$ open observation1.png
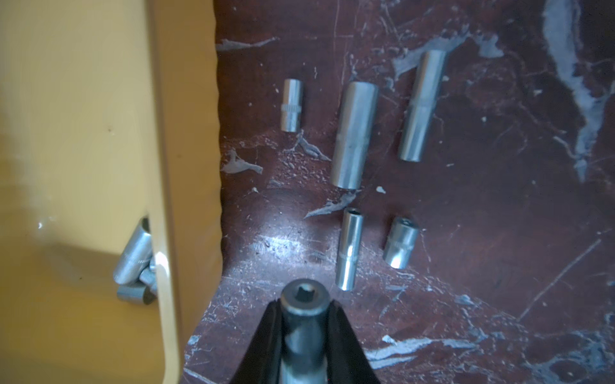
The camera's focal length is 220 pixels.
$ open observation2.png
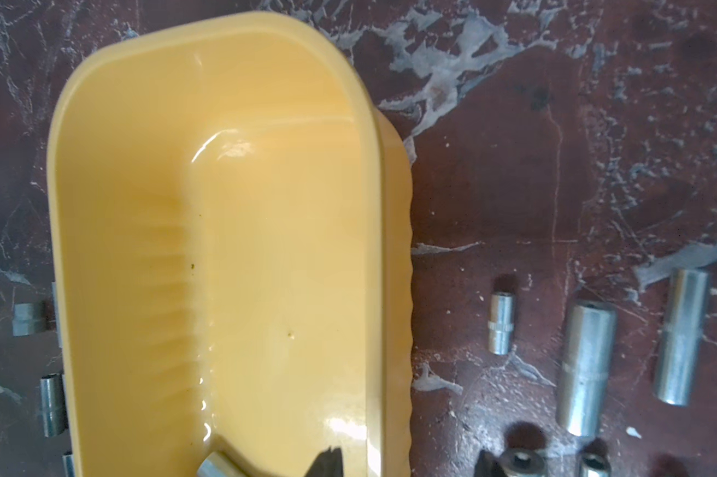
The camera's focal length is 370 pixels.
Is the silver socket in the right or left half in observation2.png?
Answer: Right.
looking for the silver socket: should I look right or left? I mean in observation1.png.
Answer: Right.
